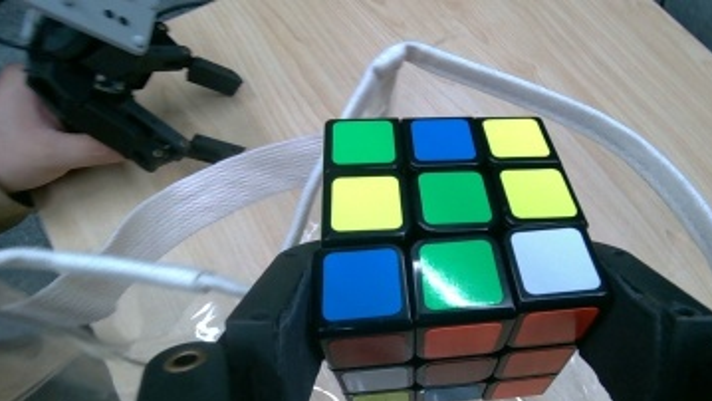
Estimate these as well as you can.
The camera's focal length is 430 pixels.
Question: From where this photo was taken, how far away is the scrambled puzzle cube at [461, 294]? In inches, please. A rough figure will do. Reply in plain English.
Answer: The distance between the lens and the scrambled puzzle cube at [461, 294] is 3in.

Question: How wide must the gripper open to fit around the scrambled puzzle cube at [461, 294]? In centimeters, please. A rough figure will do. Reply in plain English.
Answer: Edge to edge, the scrambled puzzle cube at [461, 294] spans 6cm.

